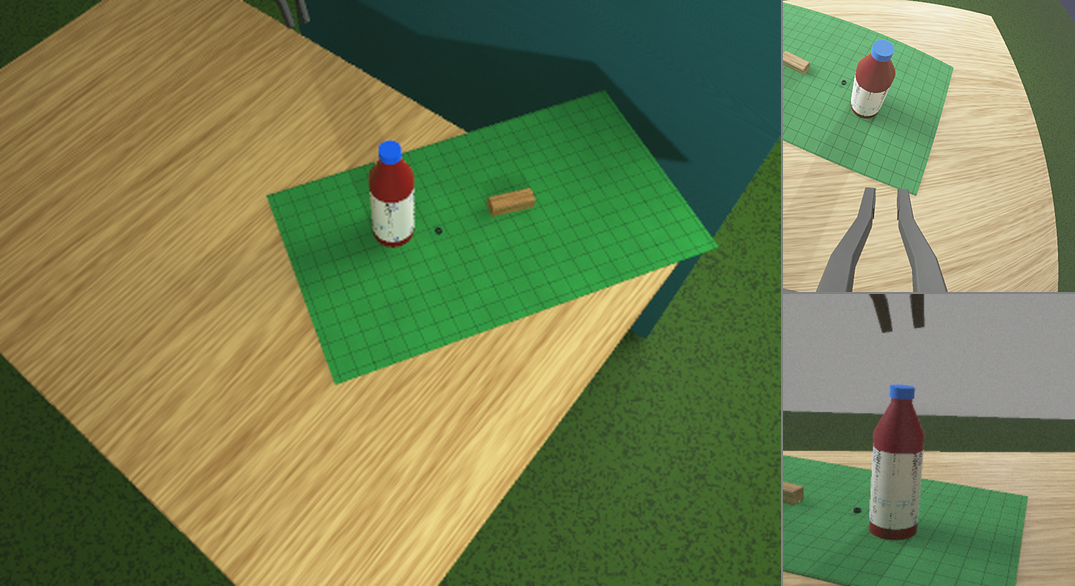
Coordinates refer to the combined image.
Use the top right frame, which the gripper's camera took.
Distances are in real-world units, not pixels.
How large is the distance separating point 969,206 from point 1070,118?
7.632 feet

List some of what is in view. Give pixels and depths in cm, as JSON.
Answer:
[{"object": "bottle", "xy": [873, 80], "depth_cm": 31.0}, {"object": "block", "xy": [794, 62], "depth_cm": 38.1}]

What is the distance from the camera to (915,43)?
0.544 m

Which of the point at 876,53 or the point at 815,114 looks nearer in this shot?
the point at 876,53

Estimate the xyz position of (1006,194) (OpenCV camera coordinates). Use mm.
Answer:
(199, 119, 532)

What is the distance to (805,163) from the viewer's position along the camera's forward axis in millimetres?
368

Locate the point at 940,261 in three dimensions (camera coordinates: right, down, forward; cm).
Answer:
(3.1, 24.0, 42.3)

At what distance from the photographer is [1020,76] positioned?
195.4cm

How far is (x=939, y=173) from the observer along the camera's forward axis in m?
0.472

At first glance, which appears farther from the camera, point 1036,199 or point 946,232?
point 1036,199

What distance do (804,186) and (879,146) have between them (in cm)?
16.9

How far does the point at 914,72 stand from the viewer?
0.513 meters

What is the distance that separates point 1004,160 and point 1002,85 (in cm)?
23.0

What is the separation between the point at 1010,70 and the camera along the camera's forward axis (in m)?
0.668

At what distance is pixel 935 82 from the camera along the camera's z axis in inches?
20.82

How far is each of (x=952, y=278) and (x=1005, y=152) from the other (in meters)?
0.332

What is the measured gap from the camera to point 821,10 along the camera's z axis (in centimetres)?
46.5

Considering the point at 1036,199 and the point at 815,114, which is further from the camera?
the point at 1036,199
